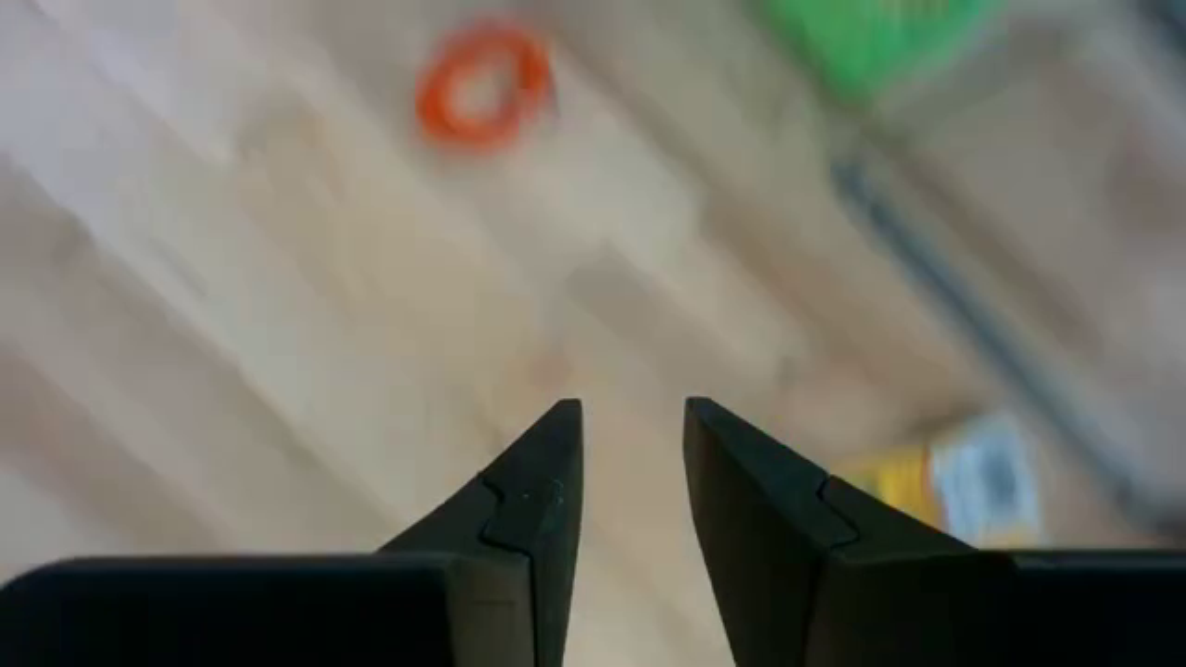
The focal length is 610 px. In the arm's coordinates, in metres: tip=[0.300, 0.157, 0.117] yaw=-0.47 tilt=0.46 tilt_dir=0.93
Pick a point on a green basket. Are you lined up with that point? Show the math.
Green basket: at (862, 37)
Going straight down, the gripper lands at: (590, 408)
Error right in the picture ≈ 0.121 m
Error up in the picture ≈ 0.162 m
Picture right, in the arm's axes = (cos(yaw), sin(yaw)) = (cos(-0.47), sin(-0.47)) = (0.892, -0.453)
Picture up, in the arm's axes = (-sin(yaw), cos(yaw)) = (0.453, 0.892)
Move = error right · picture right + error up · picture up = 0.121 · (0.892, -0.453) + 0.162 · (0.453, 0.892) = (0.181, 0.090) m
Goal = tip + move = (0.300, 0.157) + (0.181, 0.090) = (0.481, 0.247) m
Length of the move = √(0.181² + 0.090²) = 0.202 m
Lined up (within 0.02 m)? 0.202 ≥ 0.02, so no
